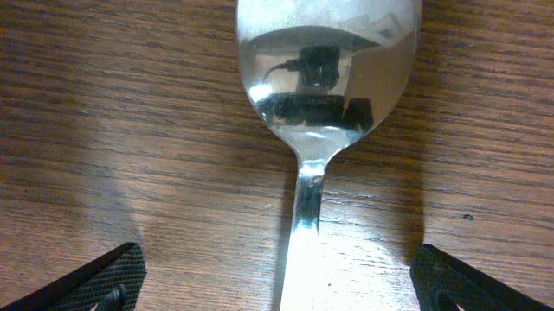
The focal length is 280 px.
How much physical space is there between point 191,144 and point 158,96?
1.7 cm

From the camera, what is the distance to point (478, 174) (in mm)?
88

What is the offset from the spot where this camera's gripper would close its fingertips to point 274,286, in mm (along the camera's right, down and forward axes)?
(0, 14, 9)

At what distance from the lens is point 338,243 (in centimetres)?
9.7

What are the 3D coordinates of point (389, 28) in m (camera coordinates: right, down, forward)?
(0.027, -0.029, 0.065)

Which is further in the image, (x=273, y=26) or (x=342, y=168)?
(x=342, y=168)

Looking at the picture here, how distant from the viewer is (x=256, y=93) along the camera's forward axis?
2.84 inches

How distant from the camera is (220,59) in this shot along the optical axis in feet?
0.260

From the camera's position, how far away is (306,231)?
0.288ft

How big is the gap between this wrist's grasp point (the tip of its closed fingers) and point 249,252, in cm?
1.0

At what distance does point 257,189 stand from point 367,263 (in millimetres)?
48

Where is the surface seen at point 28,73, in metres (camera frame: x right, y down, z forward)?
(-0.072, -0.024, 0.081)

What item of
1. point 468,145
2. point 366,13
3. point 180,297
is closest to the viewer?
point 366,13

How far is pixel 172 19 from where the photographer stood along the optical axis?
76mm

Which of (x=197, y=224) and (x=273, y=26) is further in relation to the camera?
(x=197, y=224)

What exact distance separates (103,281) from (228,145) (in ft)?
0.163

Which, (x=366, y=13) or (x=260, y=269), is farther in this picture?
(x=260, y=269)

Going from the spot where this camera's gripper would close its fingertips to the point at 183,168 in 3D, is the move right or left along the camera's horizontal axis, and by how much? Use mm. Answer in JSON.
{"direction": "left", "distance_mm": 29}

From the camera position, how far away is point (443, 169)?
0.289ft

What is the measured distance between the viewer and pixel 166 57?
0.079 meters

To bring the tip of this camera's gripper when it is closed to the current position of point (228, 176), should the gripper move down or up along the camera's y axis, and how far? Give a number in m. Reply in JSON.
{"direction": "up", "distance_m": 0.028}

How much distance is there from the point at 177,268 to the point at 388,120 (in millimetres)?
89

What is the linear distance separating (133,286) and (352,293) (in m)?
0.076

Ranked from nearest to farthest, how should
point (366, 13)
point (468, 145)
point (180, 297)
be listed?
1. point (366, 13)
2. point (468, 145)
3. point (180, 297)

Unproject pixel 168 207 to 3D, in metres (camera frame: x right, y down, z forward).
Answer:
(-0.036, 0.018, 0.094)

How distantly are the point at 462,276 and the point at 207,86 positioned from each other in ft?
0.276

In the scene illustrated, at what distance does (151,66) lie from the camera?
80 mm
